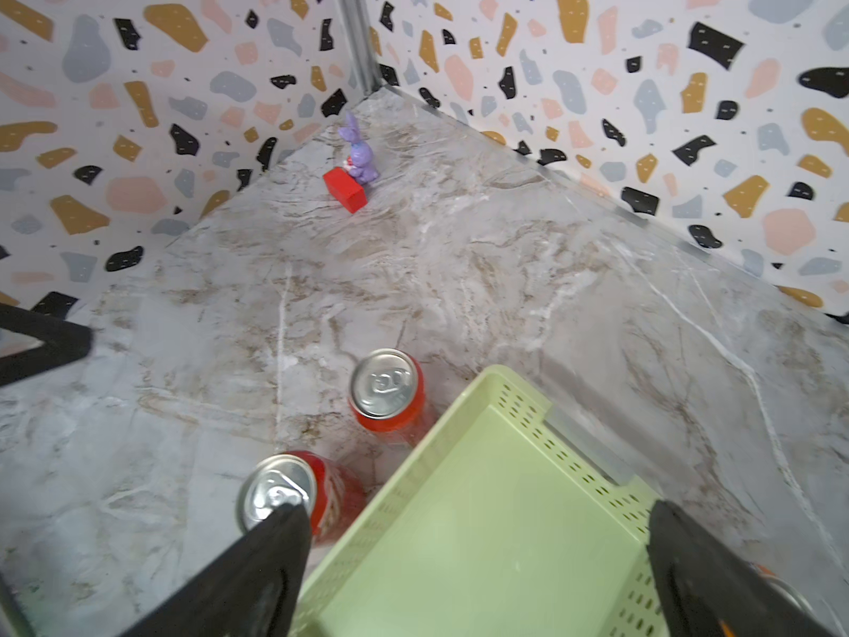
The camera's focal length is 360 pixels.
How far do I need to slide sideways to line up with the red can seen at (388, 403), in centimeters?
7.2 cm left
The red can seen at (388, 403): still ahead of the fingertips after they advance 9 cm in the direction they face? Return a boolean.
true
